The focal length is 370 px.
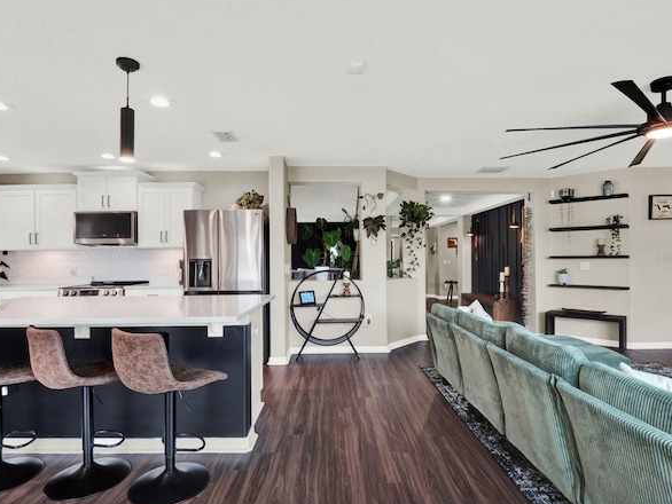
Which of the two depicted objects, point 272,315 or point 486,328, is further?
point 272,315

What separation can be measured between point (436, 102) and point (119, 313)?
286cm

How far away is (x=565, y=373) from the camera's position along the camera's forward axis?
1861mm

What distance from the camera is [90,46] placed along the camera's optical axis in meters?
2.28

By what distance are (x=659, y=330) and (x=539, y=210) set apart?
7.77ft

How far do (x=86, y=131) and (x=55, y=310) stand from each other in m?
2.21

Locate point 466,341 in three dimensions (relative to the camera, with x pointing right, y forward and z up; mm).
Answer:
(987, 2841, -686)

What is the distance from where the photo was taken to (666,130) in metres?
2.84

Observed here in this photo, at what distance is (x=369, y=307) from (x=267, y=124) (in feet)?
9.19

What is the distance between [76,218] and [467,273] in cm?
883

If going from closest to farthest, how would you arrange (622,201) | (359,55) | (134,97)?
(359,55) < (134,97) < (622,201)

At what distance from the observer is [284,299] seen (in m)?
4.76

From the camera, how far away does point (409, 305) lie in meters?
5.85

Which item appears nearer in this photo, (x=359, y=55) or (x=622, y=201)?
(x=359, y=55)

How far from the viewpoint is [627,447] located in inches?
52.4

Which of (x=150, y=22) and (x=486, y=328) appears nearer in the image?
(x=150, y=22)

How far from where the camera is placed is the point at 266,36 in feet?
7.28

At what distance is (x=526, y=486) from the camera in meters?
2.10

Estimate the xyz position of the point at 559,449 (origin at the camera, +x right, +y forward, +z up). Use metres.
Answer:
(1.07, 1.80, -0.95)

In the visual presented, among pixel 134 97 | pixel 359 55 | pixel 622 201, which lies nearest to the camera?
pixel 359 55

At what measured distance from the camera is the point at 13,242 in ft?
17.0

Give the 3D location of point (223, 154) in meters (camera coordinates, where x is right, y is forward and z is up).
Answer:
(-1.41, 4.66, 1.22)

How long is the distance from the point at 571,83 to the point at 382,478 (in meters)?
3.06
